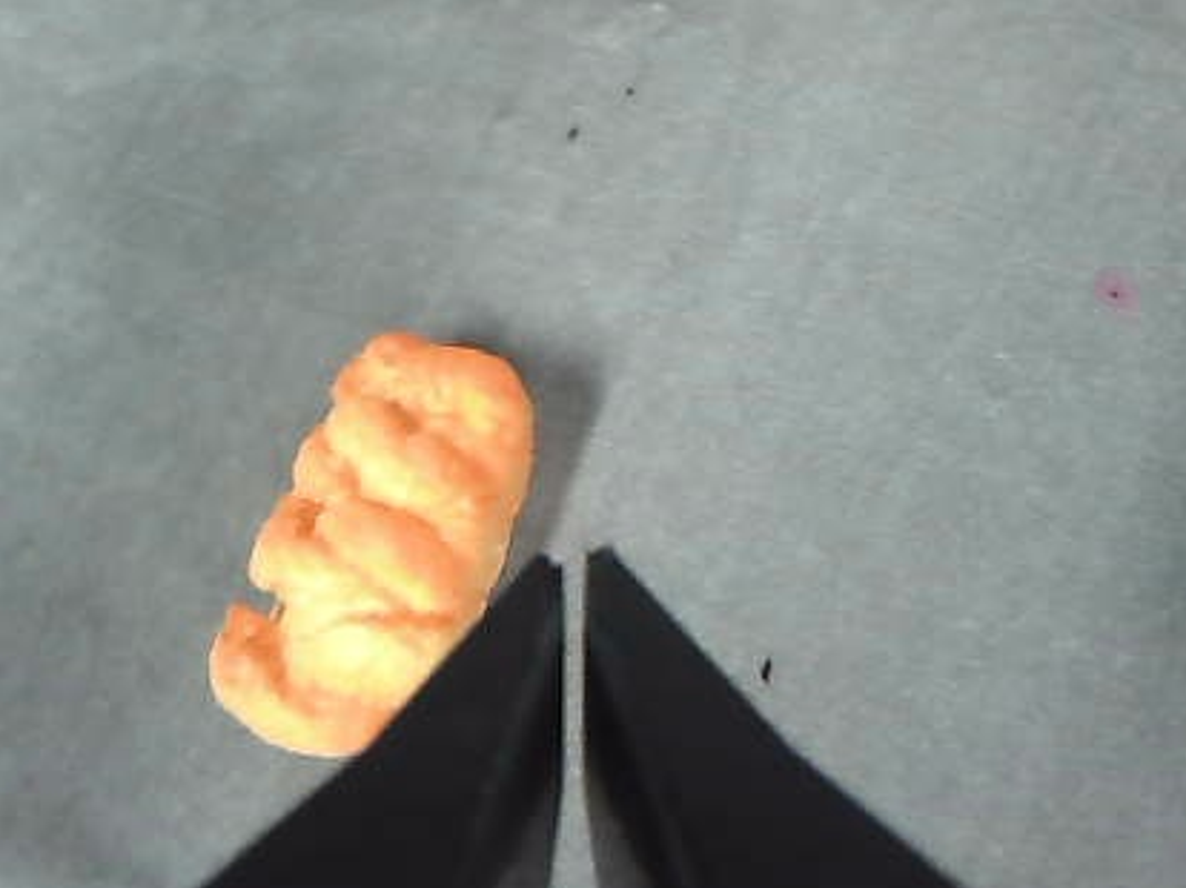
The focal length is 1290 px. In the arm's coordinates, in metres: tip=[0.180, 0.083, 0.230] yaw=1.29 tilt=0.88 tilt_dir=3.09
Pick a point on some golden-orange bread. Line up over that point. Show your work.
Golden-orange bread: pixel (382, 548)
Going straight down, the gripper lands at: (800, 809)
Gap right in the picture: about -0.091 m
Gap up in the picture: about 0.056 m
Picture right, in the arm's axes = (cos(yaw), sin(yaw)) = (cos(1.29), sin(1.29)) = (0.277, 0.961)
Picture up, in the arm's axes = (-sin(yaw), cos(yaw)) = (-0.961, 0.277)
Move = gap right * picture right + gap up * picture up = -0.091 * (0.277, 0.961) + 0.056 * (-0.961, 0.277) = (-0.079, -0.072) m
Target = tip + move = (0.180, 0.083) + (-0.079, -0.072) = (0.101, 0.011) m
Length of the move = sqrt((-0.079)^2 + (-0.072)^2) = 0.107 m
Lined up before the move (within 0.02 m)? 0.107 >= 0.02, so no
